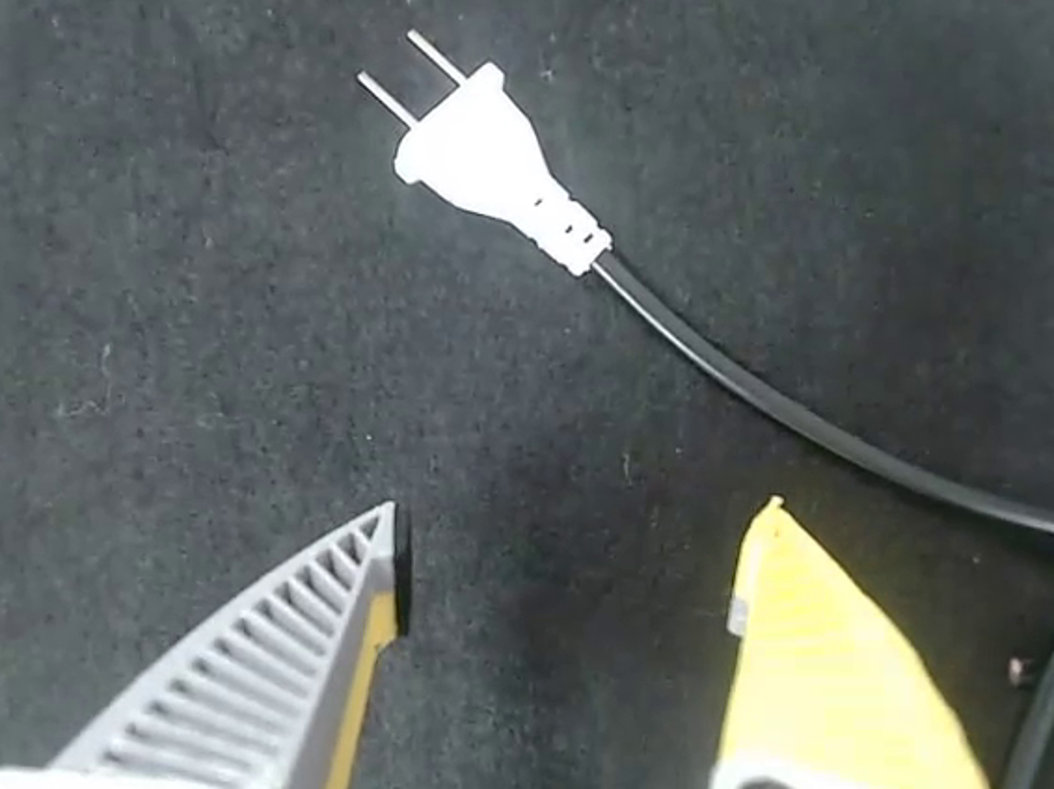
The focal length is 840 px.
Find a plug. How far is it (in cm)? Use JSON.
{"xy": [473, 149], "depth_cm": 15.6}
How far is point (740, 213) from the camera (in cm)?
15.0
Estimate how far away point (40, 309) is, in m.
0.17
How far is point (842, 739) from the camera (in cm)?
7.9
